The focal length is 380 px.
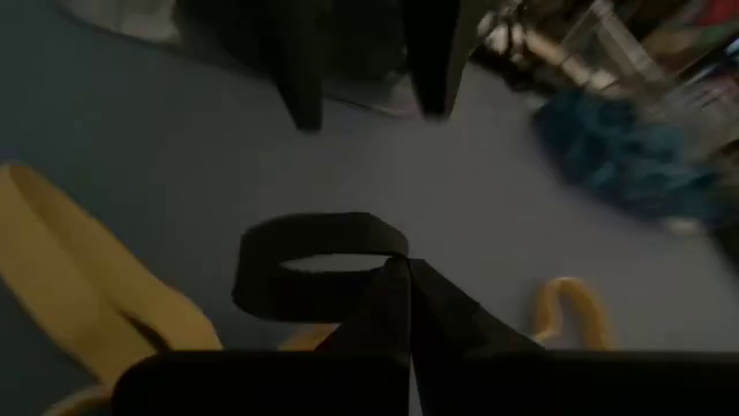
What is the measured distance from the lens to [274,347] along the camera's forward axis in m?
0.15

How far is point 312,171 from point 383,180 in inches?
1.84

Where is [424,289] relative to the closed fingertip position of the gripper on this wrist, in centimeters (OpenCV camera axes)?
(0.1, -0.1, -2.6)

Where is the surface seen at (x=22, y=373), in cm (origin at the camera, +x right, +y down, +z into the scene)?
(-10.2, 4.8, 10.9)

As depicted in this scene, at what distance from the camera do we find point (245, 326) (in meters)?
0.14

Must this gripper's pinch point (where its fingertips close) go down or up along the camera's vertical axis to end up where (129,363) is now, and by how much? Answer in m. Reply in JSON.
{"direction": "down", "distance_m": 0.028}

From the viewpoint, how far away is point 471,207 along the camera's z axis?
0.847 feet

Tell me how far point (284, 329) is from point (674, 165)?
0.40 meters

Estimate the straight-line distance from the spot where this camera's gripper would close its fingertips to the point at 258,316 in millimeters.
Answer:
47

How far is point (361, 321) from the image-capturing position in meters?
0.07

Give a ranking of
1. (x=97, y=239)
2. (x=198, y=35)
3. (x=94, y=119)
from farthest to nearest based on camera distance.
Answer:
(x=198, y=35) → (x=94, y=119) → (x=97, y=239)

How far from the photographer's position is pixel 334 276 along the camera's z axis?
0.11 meters

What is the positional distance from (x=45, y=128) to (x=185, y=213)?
0.209 feet

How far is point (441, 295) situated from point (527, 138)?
32.6 centimetres

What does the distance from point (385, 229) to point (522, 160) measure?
260 mm

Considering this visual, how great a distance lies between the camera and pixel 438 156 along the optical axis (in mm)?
273

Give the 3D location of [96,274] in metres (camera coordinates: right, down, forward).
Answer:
(-0.091, 0.021, 0.122)

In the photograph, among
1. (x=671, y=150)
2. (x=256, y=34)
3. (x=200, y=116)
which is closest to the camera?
(x=256, y=34)

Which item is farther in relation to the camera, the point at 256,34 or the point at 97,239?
the point at 97,239

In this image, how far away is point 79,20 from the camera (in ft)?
0.62

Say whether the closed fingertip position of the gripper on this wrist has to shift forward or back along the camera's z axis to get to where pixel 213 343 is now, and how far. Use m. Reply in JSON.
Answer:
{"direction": "forward", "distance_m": 0.020}

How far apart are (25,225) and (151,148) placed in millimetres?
65

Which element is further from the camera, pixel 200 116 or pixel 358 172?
pixel 358 172

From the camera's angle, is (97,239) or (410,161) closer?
(97,239)

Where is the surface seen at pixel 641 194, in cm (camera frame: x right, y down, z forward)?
(25.7, -1.5, 35.6)

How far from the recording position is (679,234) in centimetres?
41.0

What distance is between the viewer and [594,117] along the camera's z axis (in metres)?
0.36
